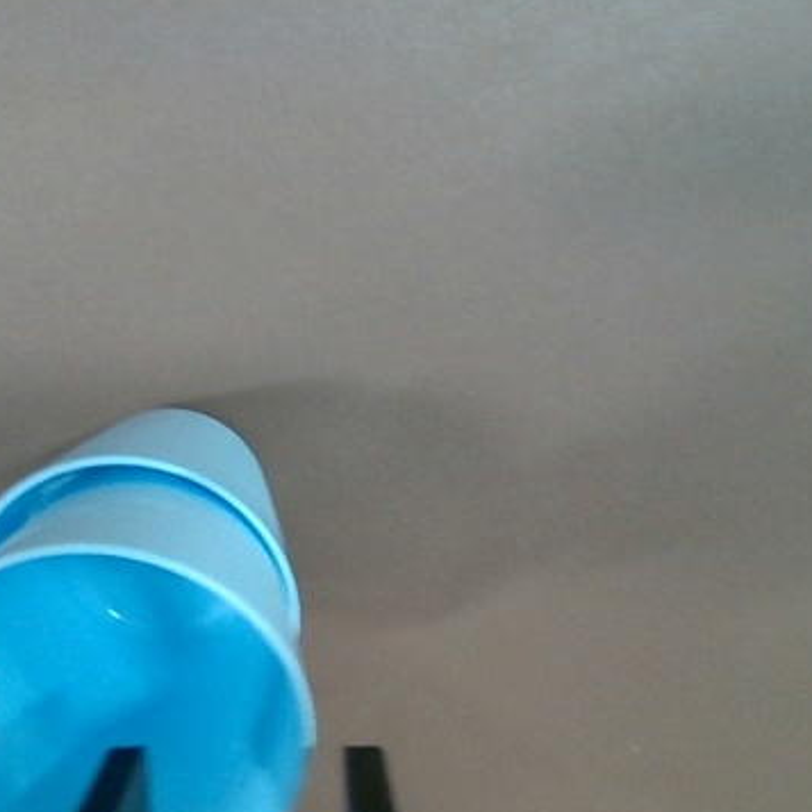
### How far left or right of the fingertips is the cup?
4.1 cm left

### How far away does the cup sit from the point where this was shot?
25.3 cm

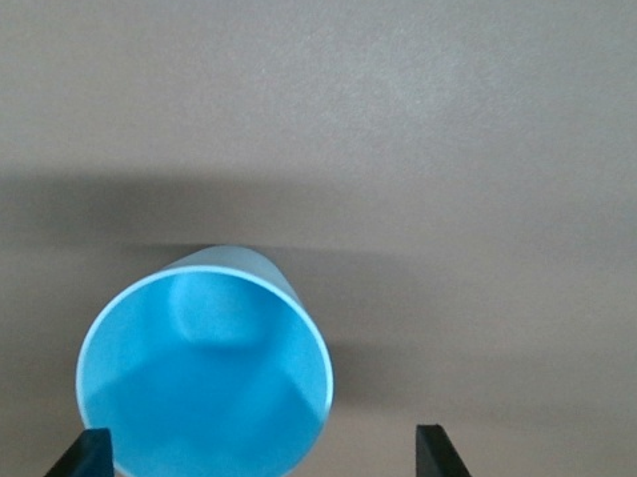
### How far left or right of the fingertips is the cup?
2.9 cm left

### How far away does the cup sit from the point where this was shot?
22.3 cm

